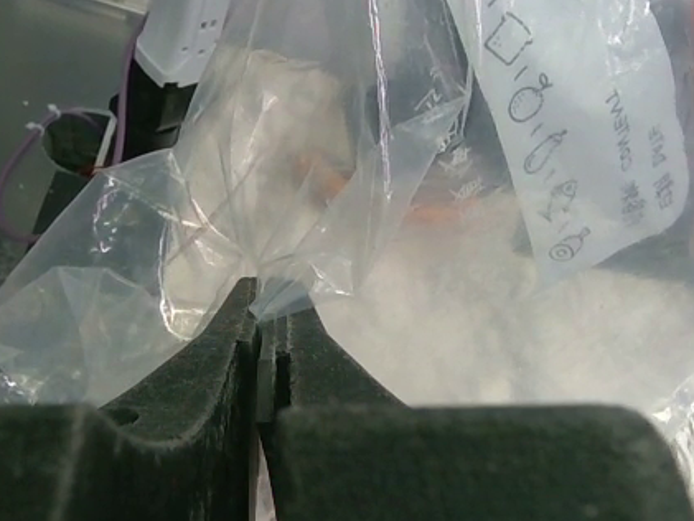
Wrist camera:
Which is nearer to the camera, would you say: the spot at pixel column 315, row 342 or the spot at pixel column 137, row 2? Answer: The spot at pixel column 315, row 342.
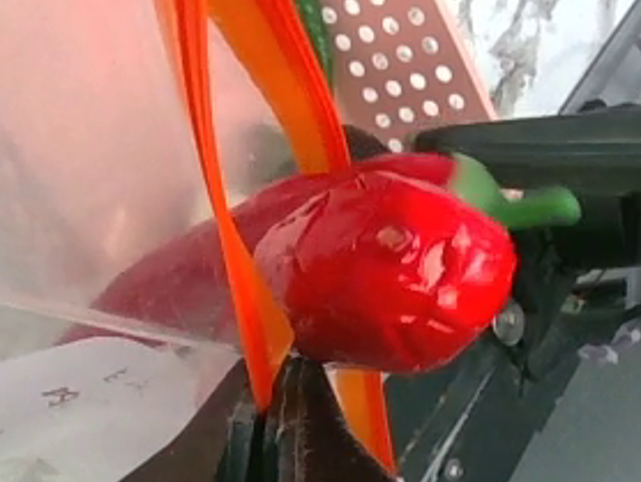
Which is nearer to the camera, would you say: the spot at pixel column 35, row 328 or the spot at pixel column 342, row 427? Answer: The spot at pixel column 342, row 427.
